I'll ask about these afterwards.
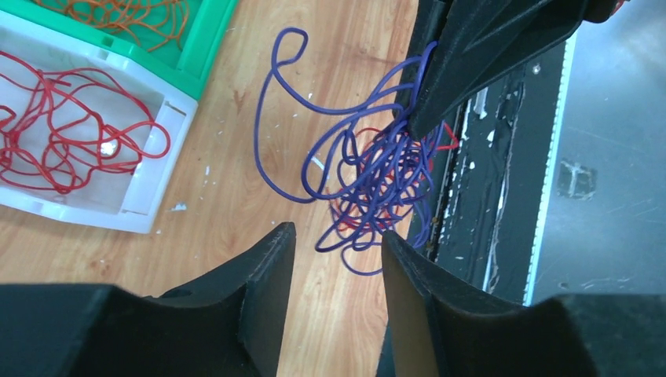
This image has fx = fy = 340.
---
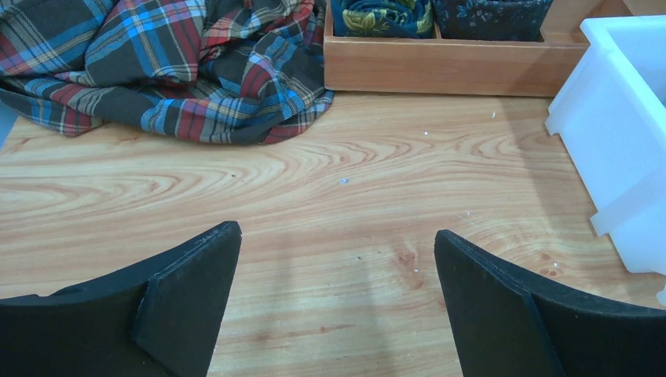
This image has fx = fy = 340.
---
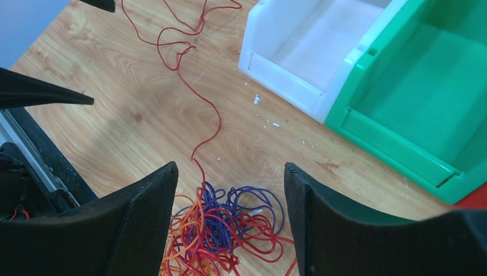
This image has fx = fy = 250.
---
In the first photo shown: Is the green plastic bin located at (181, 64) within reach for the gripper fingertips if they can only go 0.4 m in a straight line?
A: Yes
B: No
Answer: A
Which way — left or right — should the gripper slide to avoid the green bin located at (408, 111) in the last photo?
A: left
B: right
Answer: A
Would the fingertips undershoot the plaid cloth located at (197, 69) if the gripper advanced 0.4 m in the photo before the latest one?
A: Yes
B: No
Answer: B
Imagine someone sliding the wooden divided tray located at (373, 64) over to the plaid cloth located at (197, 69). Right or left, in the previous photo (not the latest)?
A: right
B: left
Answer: B
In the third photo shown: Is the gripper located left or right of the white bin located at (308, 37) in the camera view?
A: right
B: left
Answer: B
